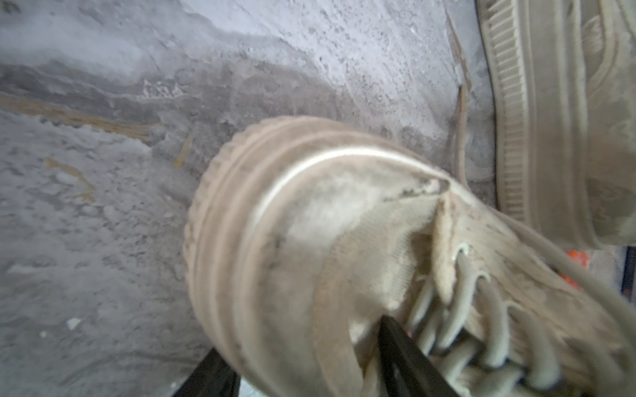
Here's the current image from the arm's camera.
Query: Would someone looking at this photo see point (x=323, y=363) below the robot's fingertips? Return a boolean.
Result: true
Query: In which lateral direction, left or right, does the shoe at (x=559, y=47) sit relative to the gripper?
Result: right
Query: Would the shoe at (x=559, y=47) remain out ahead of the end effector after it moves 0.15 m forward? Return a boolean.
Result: false
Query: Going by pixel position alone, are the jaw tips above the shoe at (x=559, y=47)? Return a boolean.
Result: false
